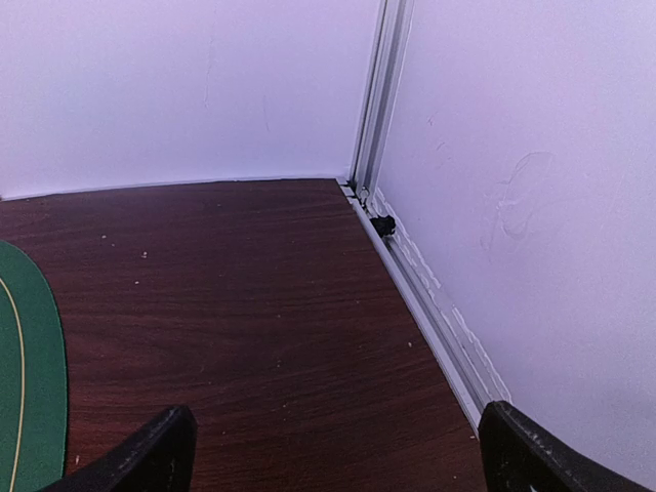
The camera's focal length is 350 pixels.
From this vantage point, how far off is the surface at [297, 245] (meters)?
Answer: 0.330 m
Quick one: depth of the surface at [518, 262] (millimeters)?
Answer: 244 mm
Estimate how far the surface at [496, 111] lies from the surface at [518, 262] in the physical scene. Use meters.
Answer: 0.122 m
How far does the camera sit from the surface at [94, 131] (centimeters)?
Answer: 33.6 cm
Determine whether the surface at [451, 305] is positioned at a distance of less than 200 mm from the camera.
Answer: no
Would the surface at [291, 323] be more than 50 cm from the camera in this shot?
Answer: no
